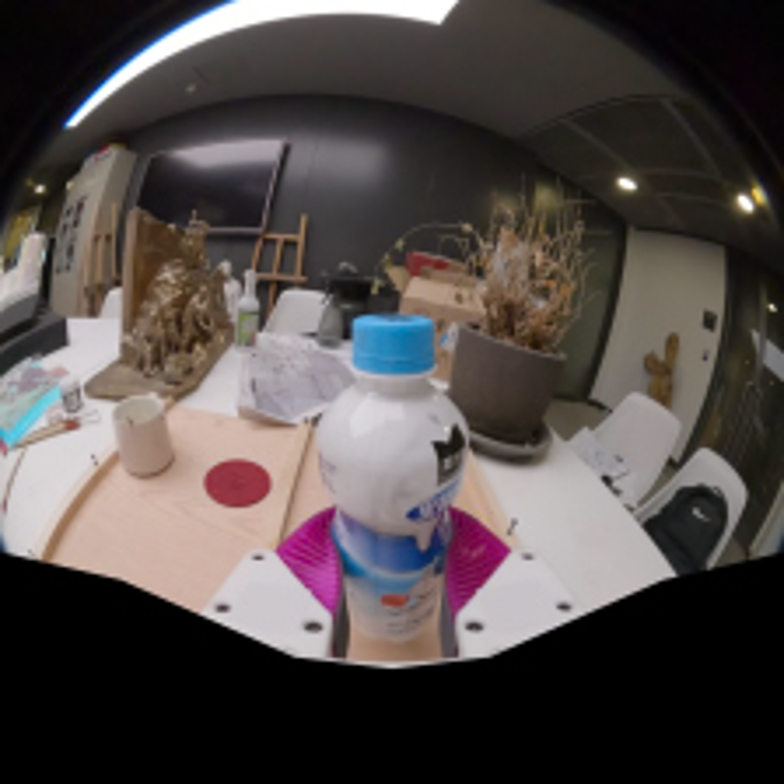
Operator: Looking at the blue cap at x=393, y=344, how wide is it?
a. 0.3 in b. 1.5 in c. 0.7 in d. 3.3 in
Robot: c. 0.7 in
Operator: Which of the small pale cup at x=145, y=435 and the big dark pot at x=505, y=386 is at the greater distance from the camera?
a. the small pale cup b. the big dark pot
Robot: b. the big dark pot
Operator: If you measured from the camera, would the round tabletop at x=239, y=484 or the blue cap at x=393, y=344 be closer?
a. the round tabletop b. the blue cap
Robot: b. the blue cap
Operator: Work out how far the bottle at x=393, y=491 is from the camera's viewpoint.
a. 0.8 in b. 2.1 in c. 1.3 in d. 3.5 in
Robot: d. 3.5 in
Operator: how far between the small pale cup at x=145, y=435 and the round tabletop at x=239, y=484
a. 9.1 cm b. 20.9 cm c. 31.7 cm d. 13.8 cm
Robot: d. 13.8 cm
